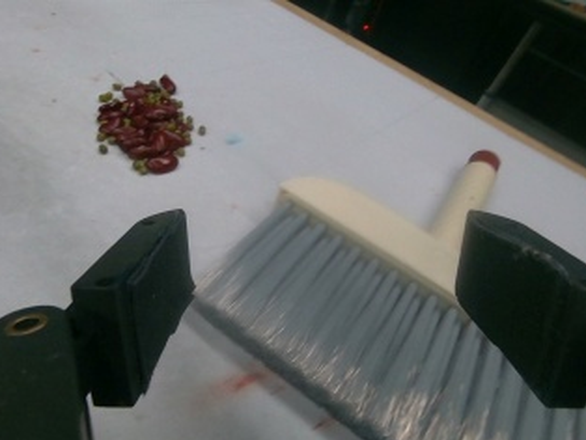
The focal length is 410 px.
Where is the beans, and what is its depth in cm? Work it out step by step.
Pixel: (142, 127)
Endpoints: (97, 124), (193, 124)
Apparent size = 193 - 97 = 96 px
Physical size ~ 5.1 cm
Depth = focal length * physical size / apparent size = 410 * 5.1 / 96 = 21.8 cm
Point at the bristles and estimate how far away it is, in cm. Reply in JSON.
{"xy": [364, 280], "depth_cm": 18.0}
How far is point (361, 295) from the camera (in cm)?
17.5
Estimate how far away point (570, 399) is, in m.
0.070
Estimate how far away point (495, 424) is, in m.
0.151
